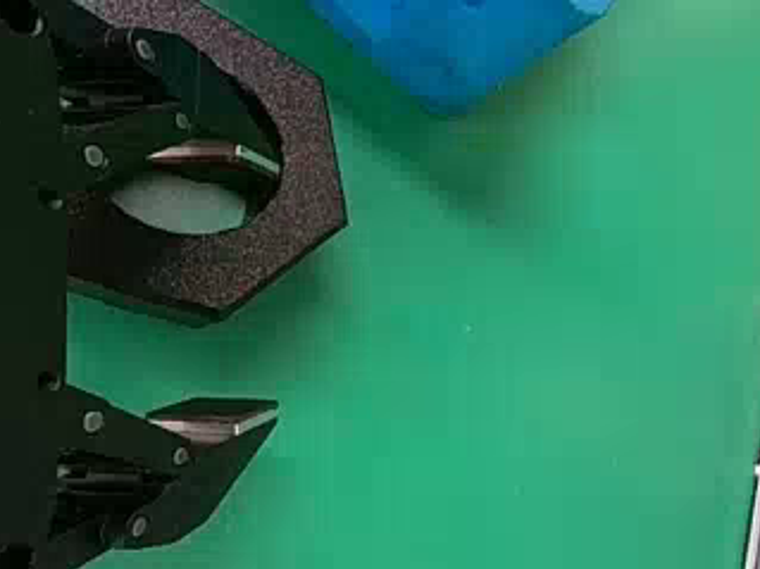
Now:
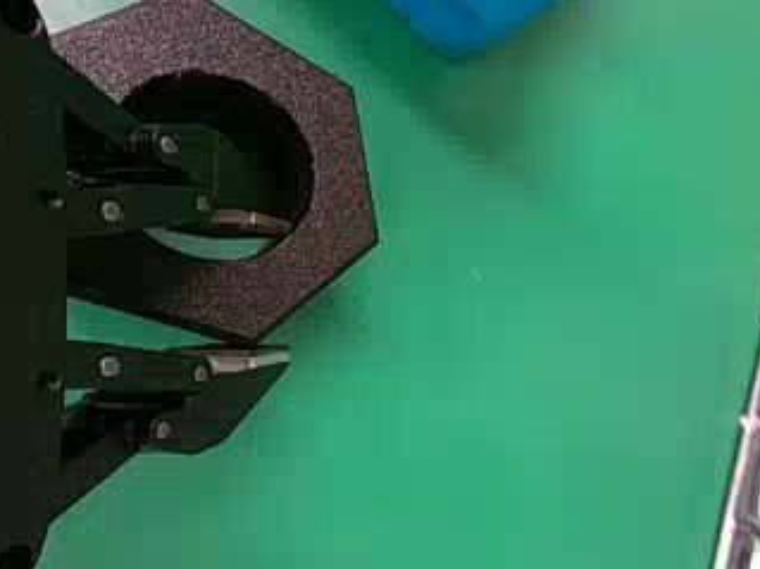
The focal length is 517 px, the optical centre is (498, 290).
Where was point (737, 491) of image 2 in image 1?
[755, 547]
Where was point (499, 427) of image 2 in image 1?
[496, 493]
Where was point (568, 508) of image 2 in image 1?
out of view
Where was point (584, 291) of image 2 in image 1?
[583, 343]
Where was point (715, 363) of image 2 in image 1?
[725, 410]
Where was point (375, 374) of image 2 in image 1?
[361, 445]
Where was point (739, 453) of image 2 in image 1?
[755, 506]
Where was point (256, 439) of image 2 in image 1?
[230, 523]
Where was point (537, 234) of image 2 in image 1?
[531, 287]
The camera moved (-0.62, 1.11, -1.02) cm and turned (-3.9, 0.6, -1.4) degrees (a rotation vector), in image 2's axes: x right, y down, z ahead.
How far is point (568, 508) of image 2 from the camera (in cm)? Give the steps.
Same point in image 1: out of view, so can't triangulate
Estimated depth ≈ 29.9 cm
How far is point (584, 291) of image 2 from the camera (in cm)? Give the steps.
Same point in image 1: (583, 343)
Lens distortion: small
Without the rotation = (583, 343) rotated by (3.9, -0.6, 1.4) degrees = (576, 310)
Disparity in y = 310 - 291 = 19 px
Pixels from centre = 310 - 290 = 20 px
Depth = (focal length · move down - pixels from centre · move ahead) / disparity = (517 · 1.11 - 20 · (-1.02)) / 19 = (573.87 - (-20.4)) / 19 = 594.27 / 19 = 31.3 cm
